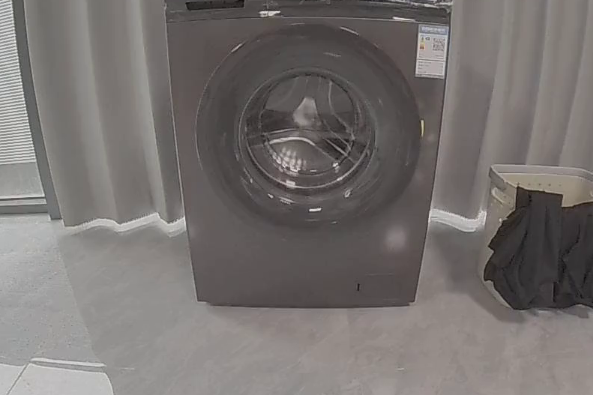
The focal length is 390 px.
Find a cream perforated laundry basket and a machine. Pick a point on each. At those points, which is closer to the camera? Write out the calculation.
Cream perforated laundry basket: at (571, 184), depth ≈ 107.9 cm
Machine: at (306, 64), depth ≈ 75.9 cm
Compare the depths: 75.9 < 107.9
Closer: machine
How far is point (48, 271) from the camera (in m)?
1.186
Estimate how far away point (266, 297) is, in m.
1.015
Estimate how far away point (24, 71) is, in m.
1.241
